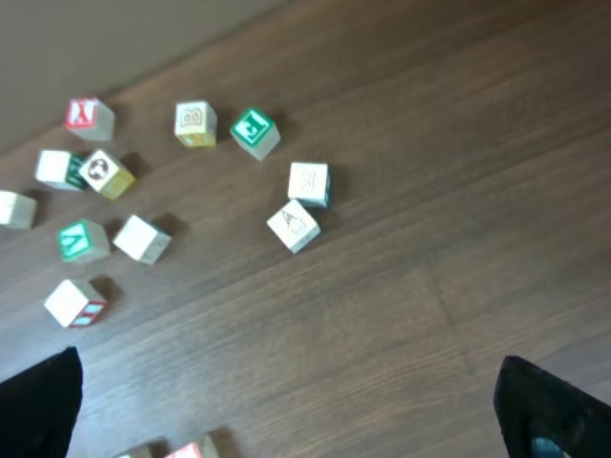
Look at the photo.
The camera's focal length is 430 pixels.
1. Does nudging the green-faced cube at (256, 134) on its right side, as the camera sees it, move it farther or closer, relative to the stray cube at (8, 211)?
closer
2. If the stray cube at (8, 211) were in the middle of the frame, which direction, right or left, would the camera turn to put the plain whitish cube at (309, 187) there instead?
right
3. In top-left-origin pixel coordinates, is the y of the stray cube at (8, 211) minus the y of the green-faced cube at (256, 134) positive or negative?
positive
